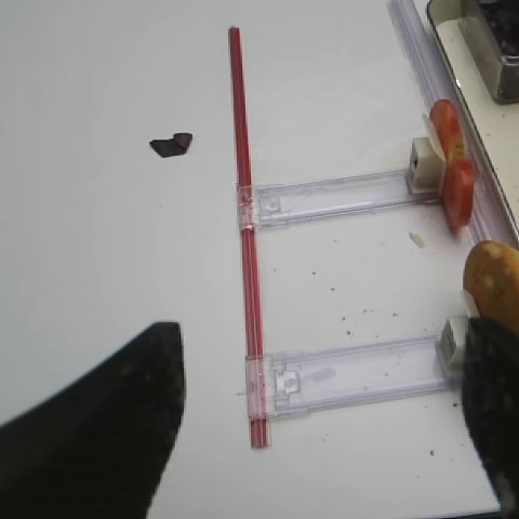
the tomato slice at [460, 181] approach depth from fingertips: 23.1 cm
the tomato slice at [460, 181] offset from gripper (L/R): right: 9.2 cm
